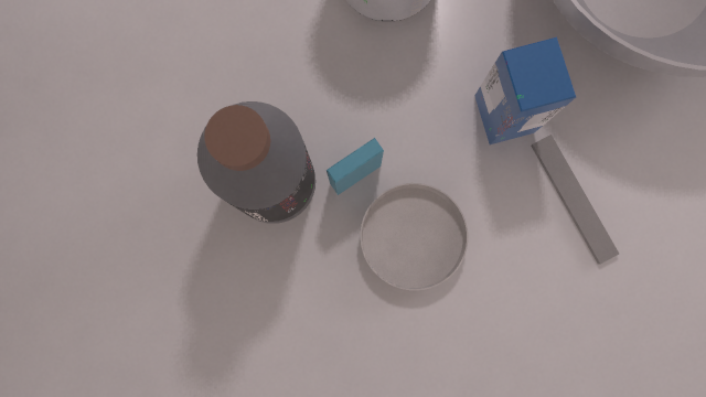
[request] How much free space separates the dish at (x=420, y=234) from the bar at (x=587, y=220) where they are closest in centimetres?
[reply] Approximately 6.8 centimeters
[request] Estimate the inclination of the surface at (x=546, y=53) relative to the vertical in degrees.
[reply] Approximately 90°
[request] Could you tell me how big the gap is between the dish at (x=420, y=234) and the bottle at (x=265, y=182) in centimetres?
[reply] Approximately 3.8 centimeters
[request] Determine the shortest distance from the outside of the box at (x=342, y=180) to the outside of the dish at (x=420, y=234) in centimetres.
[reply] Approximately 1.7 centimeters
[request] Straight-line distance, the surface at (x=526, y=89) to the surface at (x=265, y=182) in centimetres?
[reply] Approximately 15.6 centimeters
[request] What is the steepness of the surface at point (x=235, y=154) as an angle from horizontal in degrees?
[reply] Approximately 0°
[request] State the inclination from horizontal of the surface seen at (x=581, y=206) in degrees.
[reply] Approximately 0°
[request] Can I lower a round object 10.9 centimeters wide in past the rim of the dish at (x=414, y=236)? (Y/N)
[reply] N
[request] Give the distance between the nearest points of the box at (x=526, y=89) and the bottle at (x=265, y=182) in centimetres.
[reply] Approximately 12.3 centimeters
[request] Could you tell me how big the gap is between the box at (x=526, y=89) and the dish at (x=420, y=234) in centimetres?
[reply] Approximately 4.9 centimeters
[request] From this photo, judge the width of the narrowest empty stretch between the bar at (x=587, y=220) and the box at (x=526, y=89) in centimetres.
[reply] Approximately 0.7 centimeters
